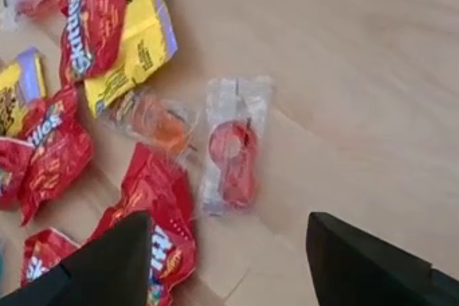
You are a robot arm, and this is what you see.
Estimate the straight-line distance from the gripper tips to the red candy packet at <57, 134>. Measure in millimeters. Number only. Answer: 204
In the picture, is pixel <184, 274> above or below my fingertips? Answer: below
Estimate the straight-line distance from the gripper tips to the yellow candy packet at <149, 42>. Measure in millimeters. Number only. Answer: 176
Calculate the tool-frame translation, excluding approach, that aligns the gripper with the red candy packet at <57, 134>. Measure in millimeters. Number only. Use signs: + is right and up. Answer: [-98, -35]
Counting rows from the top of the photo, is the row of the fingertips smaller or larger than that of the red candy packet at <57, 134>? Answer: larger
